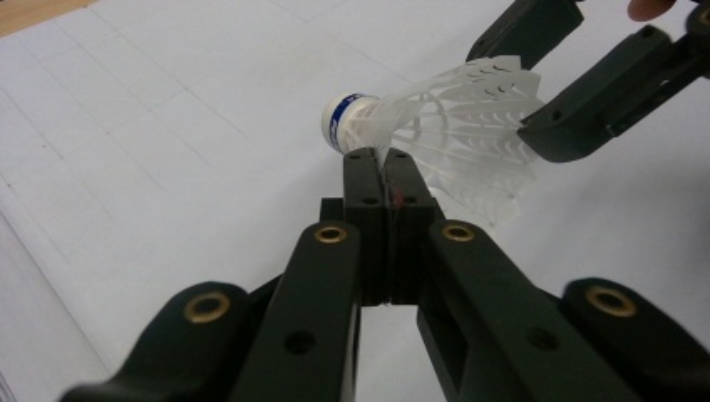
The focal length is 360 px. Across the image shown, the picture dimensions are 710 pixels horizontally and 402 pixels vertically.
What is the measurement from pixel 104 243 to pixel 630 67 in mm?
261

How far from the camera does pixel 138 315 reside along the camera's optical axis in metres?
0.175

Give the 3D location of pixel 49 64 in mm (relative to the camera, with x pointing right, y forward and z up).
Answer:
(-232, 271, 105)

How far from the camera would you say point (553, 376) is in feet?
0.150

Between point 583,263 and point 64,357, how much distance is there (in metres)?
0.262

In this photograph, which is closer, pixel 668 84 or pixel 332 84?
pixel 668 84

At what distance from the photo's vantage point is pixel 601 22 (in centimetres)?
31.9

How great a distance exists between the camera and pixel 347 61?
28.2cm

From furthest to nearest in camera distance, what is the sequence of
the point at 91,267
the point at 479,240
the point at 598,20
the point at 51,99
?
the point at 598,20
the point at 51,99
the point at 91,267
the point at 479,240

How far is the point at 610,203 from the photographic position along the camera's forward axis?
8.60 inches

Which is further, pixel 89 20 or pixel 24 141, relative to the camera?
pixel 89 20

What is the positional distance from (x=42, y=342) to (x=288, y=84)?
20.5cm

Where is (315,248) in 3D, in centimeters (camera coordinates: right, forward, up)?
(-0.8, 7.4, -0.9)

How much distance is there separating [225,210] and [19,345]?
0.109 metres

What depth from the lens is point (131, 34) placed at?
0.963ft

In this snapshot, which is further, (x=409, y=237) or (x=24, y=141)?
(x=24, y=141)

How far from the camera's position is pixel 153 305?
17.8 cm

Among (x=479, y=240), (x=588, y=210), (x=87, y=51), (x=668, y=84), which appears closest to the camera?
(x=479, y=240)

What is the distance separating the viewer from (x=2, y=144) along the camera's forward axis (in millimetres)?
229

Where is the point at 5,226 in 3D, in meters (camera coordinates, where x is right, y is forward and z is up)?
(-0.193, 0.198, -0.013)

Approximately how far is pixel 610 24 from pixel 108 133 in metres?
0.414

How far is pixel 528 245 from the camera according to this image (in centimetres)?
20.1

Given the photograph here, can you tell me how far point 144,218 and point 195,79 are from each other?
0.119m
